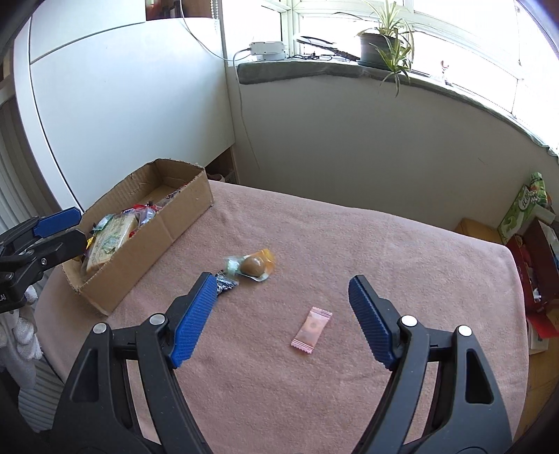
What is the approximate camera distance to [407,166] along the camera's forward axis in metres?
0.60

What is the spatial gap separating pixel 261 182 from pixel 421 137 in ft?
2.08

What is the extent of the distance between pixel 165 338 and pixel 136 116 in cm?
53.2

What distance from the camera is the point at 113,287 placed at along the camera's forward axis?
0.19 meters

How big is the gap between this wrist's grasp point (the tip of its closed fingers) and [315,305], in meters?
0.11

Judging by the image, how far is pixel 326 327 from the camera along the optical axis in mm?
194

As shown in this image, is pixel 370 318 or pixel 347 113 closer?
pixel 370 318

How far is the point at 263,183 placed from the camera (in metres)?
0.88

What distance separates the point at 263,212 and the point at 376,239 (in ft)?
0.55

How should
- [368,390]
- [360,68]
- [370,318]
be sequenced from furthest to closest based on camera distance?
[360,68], [368,390], [370,318]

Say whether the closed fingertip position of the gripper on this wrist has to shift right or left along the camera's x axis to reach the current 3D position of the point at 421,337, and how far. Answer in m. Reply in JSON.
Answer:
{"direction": "right", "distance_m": 0.050}

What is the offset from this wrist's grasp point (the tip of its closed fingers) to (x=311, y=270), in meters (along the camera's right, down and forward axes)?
(0.034, 0.022, 0.117)

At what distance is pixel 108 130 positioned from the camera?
1.072ft

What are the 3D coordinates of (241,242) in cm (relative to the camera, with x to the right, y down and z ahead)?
(-5.2, 2.9, 28.1)

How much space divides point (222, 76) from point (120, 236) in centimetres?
65.3

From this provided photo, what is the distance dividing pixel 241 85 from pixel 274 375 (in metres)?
0.78

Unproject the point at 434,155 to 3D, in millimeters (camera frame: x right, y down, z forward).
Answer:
(490, -208, 535)

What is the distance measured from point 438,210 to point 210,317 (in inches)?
31.72

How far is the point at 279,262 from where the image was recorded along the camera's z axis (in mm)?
257

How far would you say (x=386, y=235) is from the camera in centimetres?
27.0

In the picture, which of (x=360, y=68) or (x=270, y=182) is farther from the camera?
(x=270, y=182)

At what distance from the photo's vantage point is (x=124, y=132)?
1.217 ft

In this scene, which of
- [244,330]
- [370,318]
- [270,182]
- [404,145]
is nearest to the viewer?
[370,318]

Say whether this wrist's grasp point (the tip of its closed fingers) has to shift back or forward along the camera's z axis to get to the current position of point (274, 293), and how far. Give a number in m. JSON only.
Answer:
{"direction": "forward", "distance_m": 0.098}

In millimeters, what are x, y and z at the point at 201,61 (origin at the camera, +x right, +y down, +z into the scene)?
(-246, -496, 502)

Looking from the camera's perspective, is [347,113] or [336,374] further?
[347,113]

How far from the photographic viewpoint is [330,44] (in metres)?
0.84
